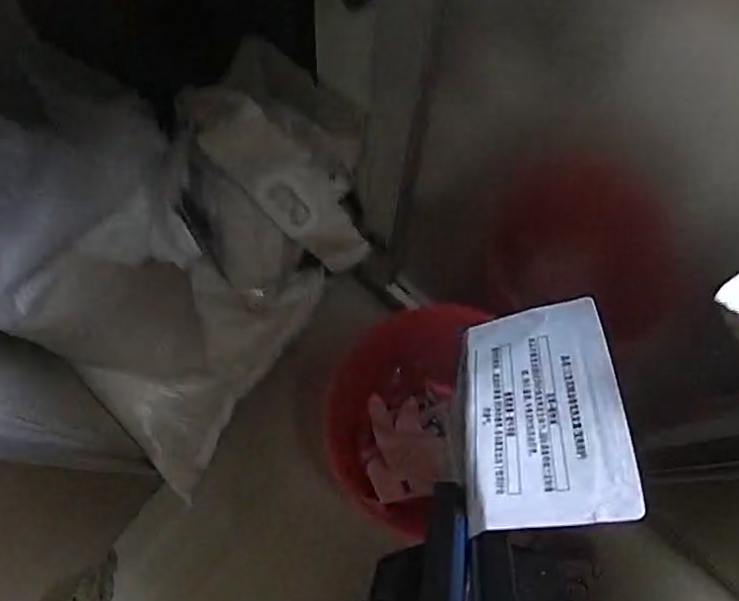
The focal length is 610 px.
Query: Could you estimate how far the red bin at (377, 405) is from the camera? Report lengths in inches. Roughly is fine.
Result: 28 inches
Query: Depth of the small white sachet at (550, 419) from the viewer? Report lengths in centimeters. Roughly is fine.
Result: 11 centimeters
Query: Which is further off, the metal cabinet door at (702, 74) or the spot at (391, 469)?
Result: the spot at (391, 469)
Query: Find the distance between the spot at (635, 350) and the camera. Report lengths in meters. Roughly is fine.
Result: 0.44 meters
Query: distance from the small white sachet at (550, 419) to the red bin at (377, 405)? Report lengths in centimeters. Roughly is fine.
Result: 60 centimeters
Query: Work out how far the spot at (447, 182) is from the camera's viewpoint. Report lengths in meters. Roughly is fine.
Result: 0.47 meters
